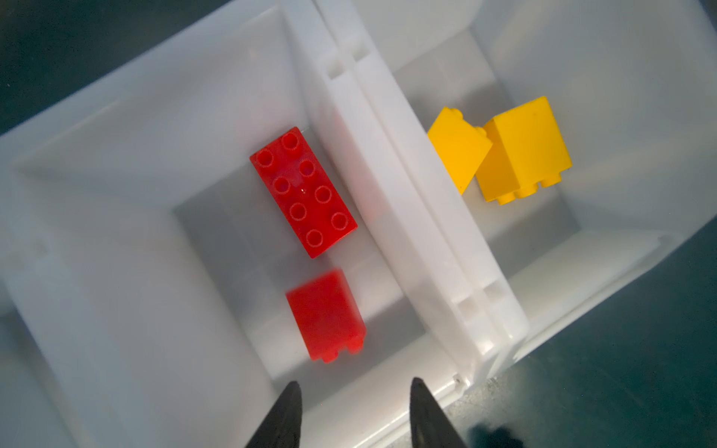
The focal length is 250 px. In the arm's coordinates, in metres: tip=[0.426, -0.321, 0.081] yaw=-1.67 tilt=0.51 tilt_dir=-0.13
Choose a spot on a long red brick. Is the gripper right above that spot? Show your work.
Long red brick: at (303, 191)
Where the gripper would land: (350, 341)
Offset right in the image ≈ -0.026 m
Offset up in the image ≈ 0.077 m
Image right, in the arm's axes = (cos(yaw), sin(yaw)) = (cos(-1.67), sin(-1.67)) = (-0.099, -0.995)
Image up, in the arm's axes = (-sin(yaw), cos(yaw)) = (0.995, -0.099)
Move = offset right * image right + offset up * image up = -0.026 * (-0.099, -0.995) + 0.077 * (0.995, -0.099) = (0.079, 0.018) m
New position = tip + move = (0.426, -0.321) + (0.079, 0.018) = (0.505, -0.303) m
Distance to move = sqrt(0.079^2 + 0.018^2) = 0.081 m
Lined up (within 0.02 m)? 0.081 >= 0.02, so no
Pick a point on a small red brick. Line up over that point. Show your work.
Small red brick: at (325, 314)
Where the gripper would land: (350, 341)
Offset right in the image ≈ -0.013 m
Offset up in the image ≈ 0.013 m
Image right, in the arm's axes = (cos(yaw), sin(yaw)) = (cos(-1.67), sin(-1.67)) = (-0.099, -0.995)
Image up, in the arm's axes = (-sin(yaw), cos(yaw)) = (0.995, -0.099)
Move = offset right * image right + offset up * image up = -0.013 * (-0.099, -0.995) + 0.013 * (0.995, -0.099) = (0.014, 0.012) m
New position = tip + move = (0.426, -0.321) + (0.014, 0.012) = (0.440, -0.309) m
Distance to move = sqrt(0.014^2 + 0.012^2) = 0.018 m
Lined up before the move (within 0.02 m)? 0.018 < 0.02, so yes
